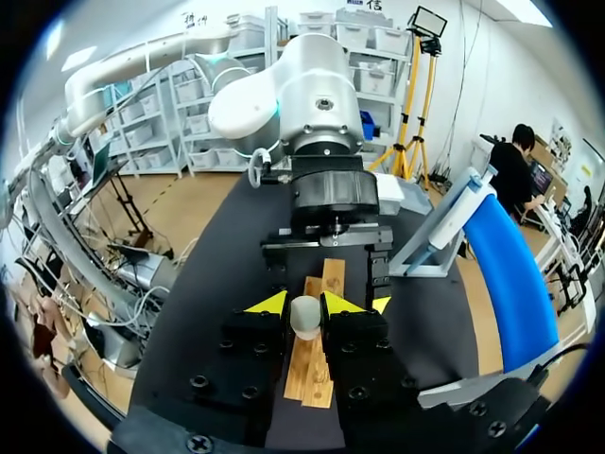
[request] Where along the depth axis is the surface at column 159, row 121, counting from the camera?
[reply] Around 2.19m
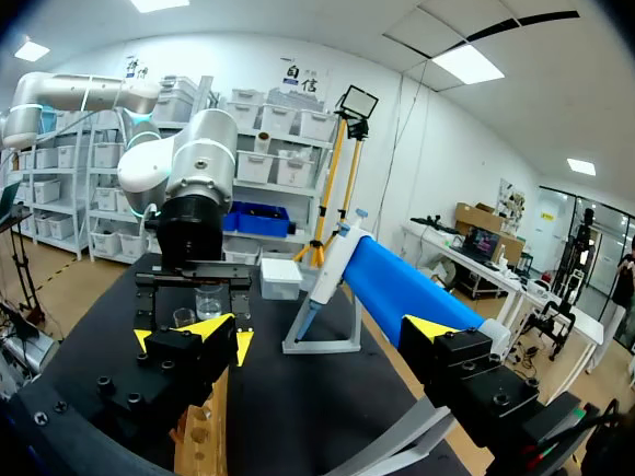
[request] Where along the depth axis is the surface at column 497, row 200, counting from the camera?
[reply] Around 3.11m
